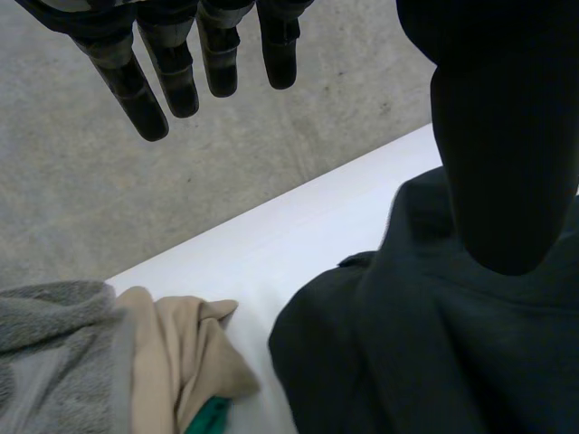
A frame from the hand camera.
So how far away from us is pixel (x=21, y=166) in this picture? [centimeters] A rough figure will do. Tell me briefly. Answer: Maybe 55 cm.
what is distance of pixel (x=90, y=108) to the camera
[centimeters] A rough figure will do. Tell me briefly. Answer: Somewhere near 56 cm.
Estimate the camera's range to the beige cloth. [centimeters] A rough figure will do. Tell me briefly. Answer: The beige cloth sits about 29 cm away.
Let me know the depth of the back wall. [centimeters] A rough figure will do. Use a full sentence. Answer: I'd need a view that shows the back wall, and this one doesn't.
